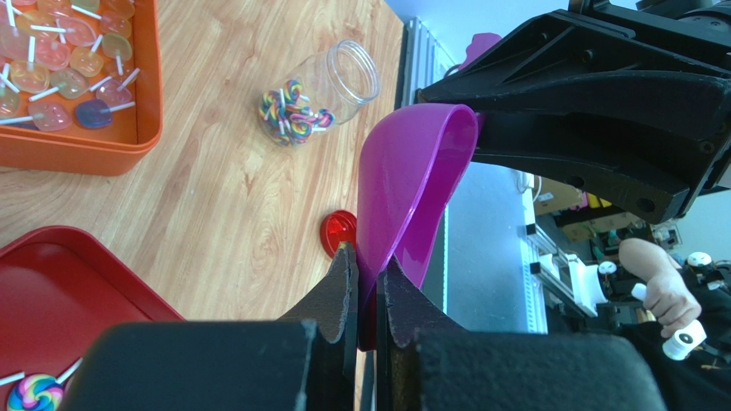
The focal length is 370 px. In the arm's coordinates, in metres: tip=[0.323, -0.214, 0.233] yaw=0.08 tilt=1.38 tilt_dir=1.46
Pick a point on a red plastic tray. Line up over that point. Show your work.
Red plastic tray: pixel (72, 293)
Where the gripper would land: (169, 313)
Offset right in the image ≈ -0.067 m
Offset up in the image ≈ 0.005 m
Image right, in the arm's axes = (cos(yaw), sin(yaw)) = (cos(0.08), sin(0.08)) = (0.997, 0.080)
Image up, in the arm's axes = (-sin(yaw), cos(yaw)) = (-0.080, 0.997)
Move = offset right × image right + offset up × image up = -0.067 × (0.997, 0.080) + 0.005 × (-0.080, 0.997) = (-0.067, 0.000) m
Goal = tip + move = (0.323, -0.214) + (-0.067, 0.000) = (0.256, -0.214) m
Distance to move = √((-0.067)² + 0.000²) = 0.067 m
Lined up already (within 0.02 m)? 0.067 ≥ 0.02, so no
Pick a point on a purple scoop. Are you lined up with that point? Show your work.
Purple scoop: pixel (397, 187)
Where the gripper would land: (169, 313)
Offset right in the image ≈ -0.017 m (measured in the arm's xy plane; from this camera angle, the point appears right of the landing spot)
Offset up in the image ≈ 0.013 m
Image right, in the arm's axes = (cos(yaw), sin(yaw)) = (cos(0.08), sin(0.08)) = (0.997, 0.080)
Image up, in the arm's axes = (-sin(yaw), cos(yaw)) = (-0.080, 0.997)
Move = offset right × image right + offset up × image up = -0.017 × (0.997, 0.080) + 0.013 × (-0.080, 0.997) = (-0.018, 0.012) m
Goal = tip + move = (0.323, -0.214) + (-0.018, 0.012) = (0.305, -0.202) m
Distance to move = √((-0.018)² + 0.012²) = 0.022 m
Lined up (within 0.02 m)? 0.022 ≥ 0.02, so no
